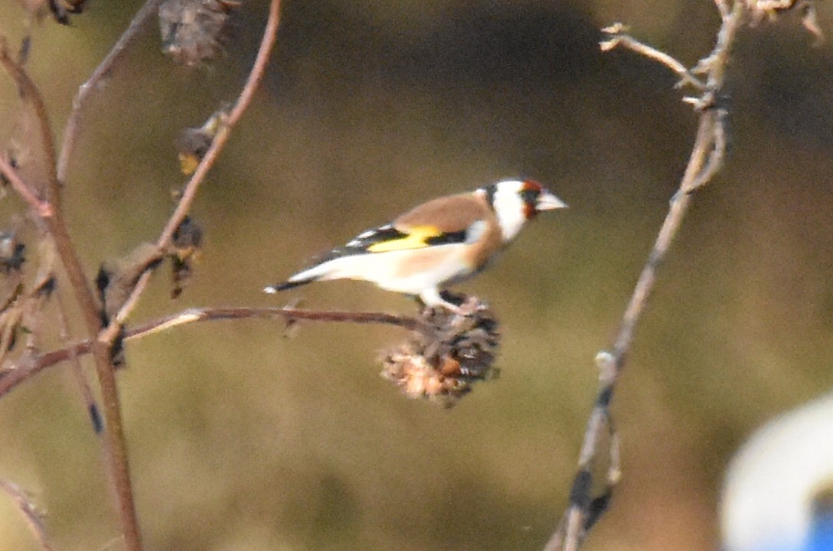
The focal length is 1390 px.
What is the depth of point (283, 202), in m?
0.743
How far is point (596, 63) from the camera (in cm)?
76.9
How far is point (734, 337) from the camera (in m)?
0.813
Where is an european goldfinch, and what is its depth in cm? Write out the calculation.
Pixel: (433, 242)
Edges: (268, 292), (556, 197)
Size in pixels = √((556 - 268)² + (292 - 197)²) = 303 px
Actual size ≈ 13.6 cm
Distance = focal length · actual size / size in pixels = 1390 · 13.6 / 303 = 62.4 cm
